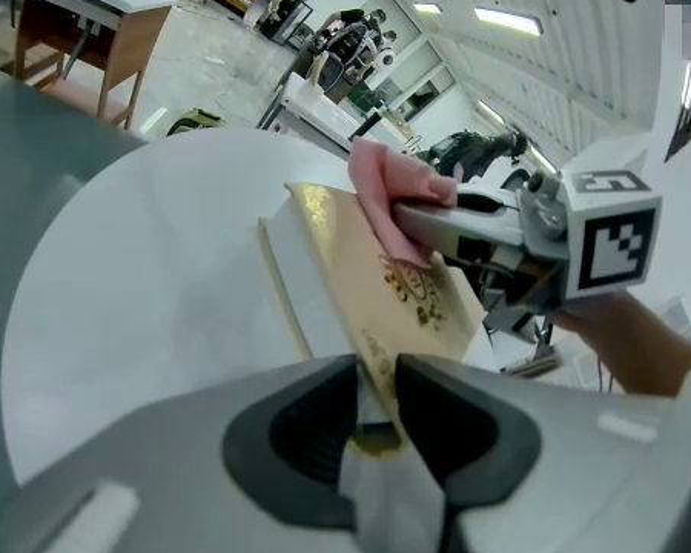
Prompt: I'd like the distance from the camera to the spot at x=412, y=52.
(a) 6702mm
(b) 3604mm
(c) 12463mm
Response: (b) 3604mm

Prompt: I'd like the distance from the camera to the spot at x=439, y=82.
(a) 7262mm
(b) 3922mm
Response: (b) 3922mm

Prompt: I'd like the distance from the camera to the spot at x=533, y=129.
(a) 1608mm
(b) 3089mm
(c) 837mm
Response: (b) 3089mm

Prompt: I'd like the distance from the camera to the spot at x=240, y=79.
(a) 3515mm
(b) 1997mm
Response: (b) 1997mm

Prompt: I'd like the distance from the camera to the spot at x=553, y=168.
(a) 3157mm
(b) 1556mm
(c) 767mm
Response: (a) 3157mm

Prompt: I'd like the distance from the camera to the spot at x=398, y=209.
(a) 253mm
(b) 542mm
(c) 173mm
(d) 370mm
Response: (c) 173mm

